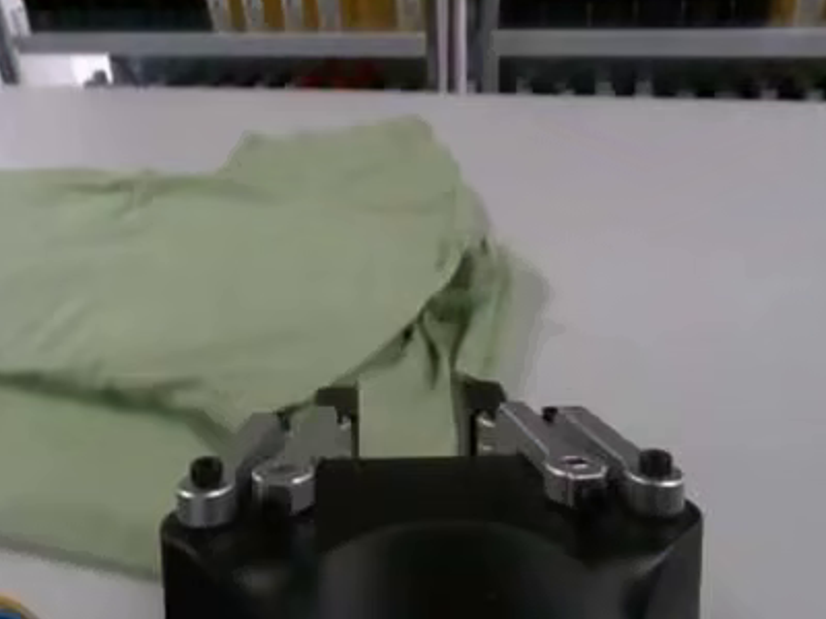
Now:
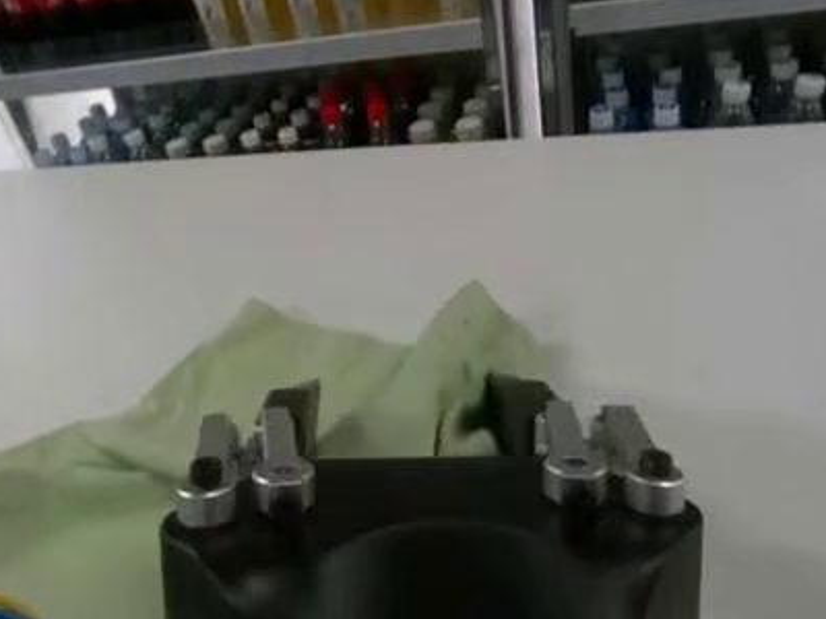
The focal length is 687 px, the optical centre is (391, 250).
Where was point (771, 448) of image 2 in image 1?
[516, 204]
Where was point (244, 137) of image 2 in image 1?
hidden
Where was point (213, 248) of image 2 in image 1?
[250, 132]
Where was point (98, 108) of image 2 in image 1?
[100, 74]
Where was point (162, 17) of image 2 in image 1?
[176, 3]
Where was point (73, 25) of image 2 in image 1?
[101, 0]
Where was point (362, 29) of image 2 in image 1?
[336, 32]
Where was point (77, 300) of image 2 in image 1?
[169, 150]
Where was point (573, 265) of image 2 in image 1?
[450, 147]
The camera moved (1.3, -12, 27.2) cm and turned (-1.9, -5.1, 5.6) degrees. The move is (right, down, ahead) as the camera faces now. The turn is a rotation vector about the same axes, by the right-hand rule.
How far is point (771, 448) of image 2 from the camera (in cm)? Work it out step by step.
Same point in image 1: (516, 204)
Lens distortion: small
Corrected for the turn = (516, 204) rotated by (1.9, 5.1, -5.6) degrees = (574, 165)
Parallax in y = 165 - 448 = -283 px
Pixels from centre = 165 - 250 = -85 px
Depth = (focal length × move down - pixels from centre × move ahead) / parallax = (687 × (-12) - (-85) × 27.2) / (-283) = (-8244 - (-2312)) / (-283) = -5932 / (-283) = 21.0 cm
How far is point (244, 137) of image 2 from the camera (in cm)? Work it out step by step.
Same point in image 1: hidden, so can't triangulate
Depth ≈ 108.5 cm
